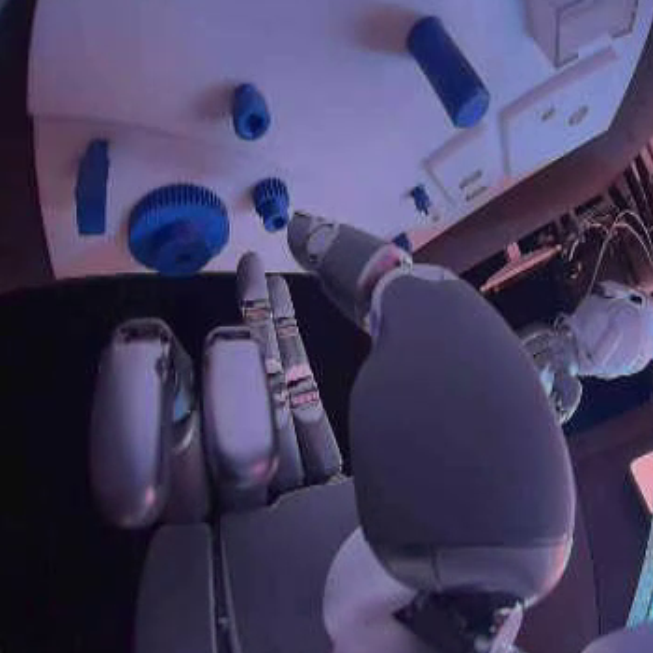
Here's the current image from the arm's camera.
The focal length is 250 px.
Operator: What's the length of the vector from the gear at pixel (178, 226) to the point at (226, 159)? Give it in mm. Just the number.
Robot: 42
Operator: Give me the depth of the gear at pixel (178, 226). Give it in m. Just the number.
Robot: 0.12
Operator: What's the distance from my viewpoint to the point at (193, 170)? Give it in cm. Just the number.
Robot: 11
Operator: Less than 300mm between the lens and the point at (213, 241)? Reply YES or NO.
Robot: YES.
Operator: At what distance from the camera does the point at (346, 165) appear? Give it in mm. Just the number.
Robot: 148
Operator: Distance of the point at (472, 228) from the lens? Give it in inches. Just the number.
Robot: 14
